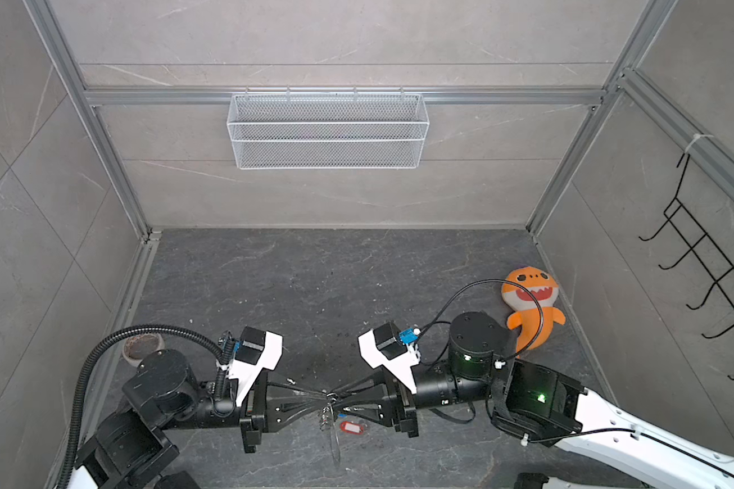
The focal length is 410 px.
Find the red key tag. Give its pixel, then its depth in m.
(348, 426), 0.858 m
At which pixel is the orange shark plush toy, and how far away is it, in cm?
(531, 292), 98.2 cm
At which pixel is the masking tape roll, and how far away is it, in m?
(137, 347), 0.982 m
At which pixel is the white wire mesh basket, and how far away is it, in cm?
(262, 136), 95.2 cm
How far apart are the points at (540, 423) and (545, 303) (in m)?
0.594
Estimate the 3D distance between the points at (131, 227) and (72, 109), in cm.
38.1
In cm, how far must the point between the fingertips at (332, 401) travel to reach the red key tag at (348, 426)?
36.5
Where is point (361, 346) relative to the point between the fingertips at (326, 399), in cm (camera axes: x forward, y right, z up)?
-4.9, 4.0, 7.8
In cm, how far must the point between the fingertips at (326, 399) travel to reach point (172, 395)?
18.9
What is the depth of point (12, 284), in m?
0.754
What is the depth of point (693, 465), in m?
0.419
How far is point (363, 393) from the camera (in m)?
0.508
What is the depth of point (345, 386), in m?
0.532
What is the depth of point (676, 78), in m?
0.784
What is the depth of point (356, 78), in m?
0.914
